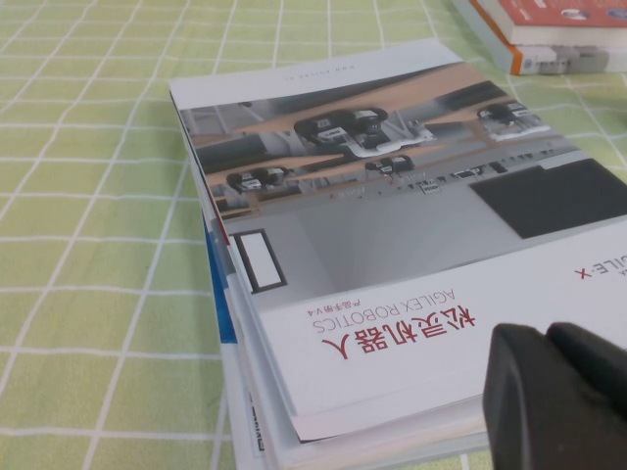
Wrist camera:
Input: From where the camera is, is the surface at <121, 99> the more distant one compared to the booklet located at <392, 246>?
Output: Yes.
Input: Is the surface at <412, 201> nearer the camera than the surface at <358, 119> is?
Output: Yes.
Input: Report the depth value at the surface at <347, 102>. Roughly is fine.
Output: 0.40 m.
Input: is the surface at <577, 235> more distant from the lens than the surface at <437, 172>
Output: No.
